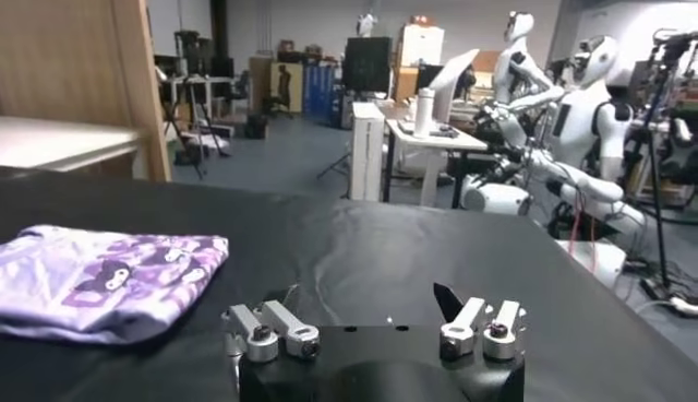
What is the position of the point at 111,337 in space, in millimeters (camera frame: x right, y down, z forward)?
(-228, 124, 339)

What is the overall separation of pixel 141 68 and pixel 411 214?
114.8 centimetres

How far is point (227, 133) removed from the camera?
5.026 meters

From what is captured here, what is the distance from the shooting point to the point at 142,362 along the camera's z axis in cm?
32.6

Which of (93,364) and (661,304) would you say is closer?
(93,364)

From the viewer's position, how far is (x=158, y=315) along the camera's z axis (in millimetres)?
337

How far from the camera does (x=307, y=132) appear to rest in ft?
19.513

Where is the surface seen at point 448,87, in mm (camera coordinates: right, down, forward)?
(648, -782, 2364)

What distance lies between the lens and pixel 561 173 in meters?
1.557

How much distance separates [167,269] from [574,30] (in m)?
8.834

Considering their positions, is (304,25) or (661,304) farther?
(304,25)

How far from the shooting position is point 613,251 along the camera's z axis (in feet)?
6.049

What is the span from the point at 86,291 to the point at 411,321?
1.143 feet

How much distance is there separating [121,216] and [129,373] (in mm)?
372

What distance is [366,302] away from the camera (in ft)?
1.429

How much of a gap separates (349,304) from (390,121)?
1521 millimetres

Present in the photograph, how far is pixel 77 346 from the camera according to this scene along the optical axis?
1.105ft

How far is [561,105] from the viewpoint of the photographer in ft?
5.985

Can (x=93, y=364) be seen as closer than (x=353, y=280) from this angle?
Yes

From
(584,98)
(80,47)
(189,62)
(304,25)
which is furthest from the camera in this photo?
(304,25)

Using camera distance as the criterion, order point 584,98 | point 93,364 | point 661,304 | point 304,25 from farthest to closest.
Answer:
1. point 304,25
2. point 661,304
3. point 584,98
4. point 93,364

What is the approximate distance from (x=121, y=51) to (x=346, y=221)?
1.433 m

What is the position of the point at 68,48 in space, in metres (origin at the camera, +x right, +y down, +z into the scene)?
(-1.167, -0.651, 1.469)
